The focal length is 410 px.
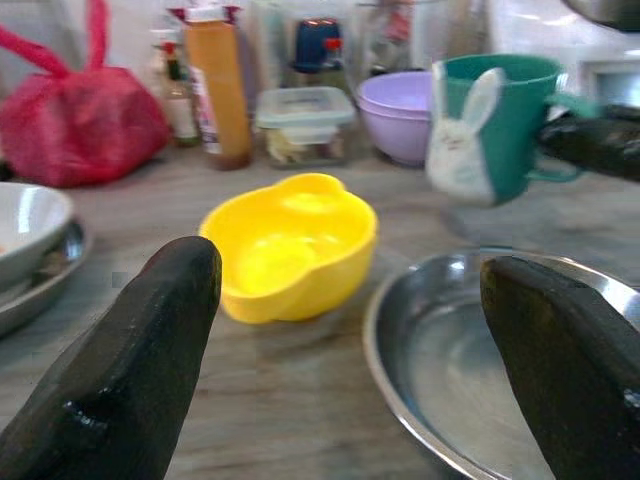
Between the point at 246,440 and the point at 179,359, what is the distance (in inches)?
5.48

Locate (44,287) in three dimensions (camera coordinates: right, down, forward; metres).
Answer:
(-0.175, 0.032, 0.250)

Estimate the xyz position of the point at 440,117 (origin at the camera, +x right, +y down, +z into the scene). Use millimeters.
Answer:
(79, -81, 273)

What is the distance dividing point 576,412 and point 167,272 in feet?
0.248

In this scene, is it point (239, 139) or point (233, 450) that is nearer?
point (233, 450)

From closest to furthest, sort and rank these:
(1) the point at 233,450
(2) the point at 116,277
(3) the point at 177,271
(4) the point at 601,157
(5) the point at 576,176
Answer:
(3) the point at 177,271, (1) the point at 233,450, (4) the point at 601,157, (5) the point at 576,176, (2) the point at 116,277

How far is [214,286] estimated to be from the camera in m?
0.094

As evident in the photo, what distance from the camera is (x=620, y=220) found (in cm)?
34.4

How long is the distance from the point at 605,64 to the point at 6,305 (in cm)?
59.2

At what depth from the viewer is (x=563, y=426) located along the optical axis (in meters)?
0.069

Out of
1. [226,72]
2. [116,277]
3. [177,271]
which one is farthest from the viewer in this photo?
[226,72]

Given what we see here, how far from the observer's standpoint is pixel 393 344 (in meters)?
0.213

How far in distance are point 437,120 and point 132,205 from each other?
0.310m

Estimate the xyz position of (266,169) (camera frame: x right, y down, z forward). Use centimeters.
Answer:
(-6.8, -7.9, 47.7)

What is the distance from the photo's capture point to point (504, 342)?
0.290 feet

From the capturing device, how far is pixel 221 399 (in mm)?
210

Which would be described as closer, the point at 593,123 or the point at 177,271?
the point at 177,271

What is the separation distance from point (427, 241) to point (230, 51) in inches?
11.42

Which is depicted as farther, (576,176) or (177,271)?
(576,176)

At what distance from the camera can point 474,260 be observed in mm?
254

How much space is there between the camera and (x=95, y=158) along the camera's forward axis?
438 mm

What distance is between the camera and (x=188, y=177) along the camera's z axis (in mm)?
466

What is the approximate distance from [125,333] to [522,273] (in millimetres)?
76
